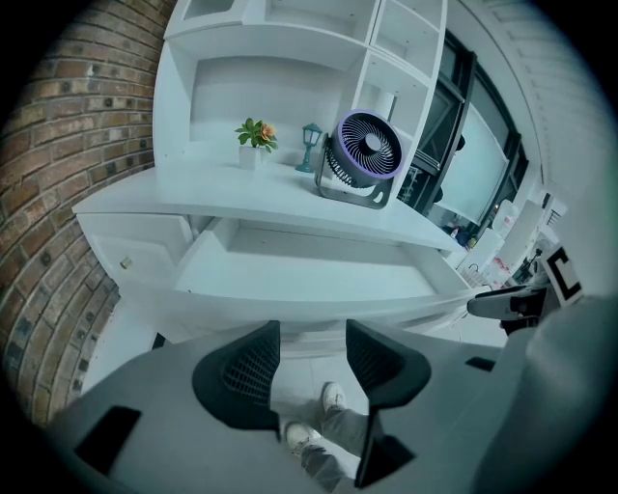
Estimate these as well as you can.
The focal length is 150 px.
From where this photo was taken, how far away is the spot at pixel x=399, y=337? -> Its depth is about 6.4 cm.
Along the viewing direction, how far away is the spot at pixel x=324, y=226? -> It's roughly 20.5 cm from the lens.
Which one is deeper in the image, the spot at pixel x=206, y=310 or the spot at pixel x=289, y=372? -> The spot at pixel x=289, y=372 is deeper.
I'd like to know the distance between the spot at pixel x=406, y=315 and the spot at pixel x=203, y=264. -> approx 26.0 cm
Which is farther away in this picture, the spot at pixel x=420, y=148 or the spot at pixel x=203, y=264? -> The spot at pixel x=420, y=148.
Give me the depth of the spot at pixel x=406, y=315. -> Roughly 11.8 cm from the viewpoint.
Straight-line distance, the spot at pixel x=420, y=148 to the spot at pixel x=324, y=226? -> 166.9 cm or so.
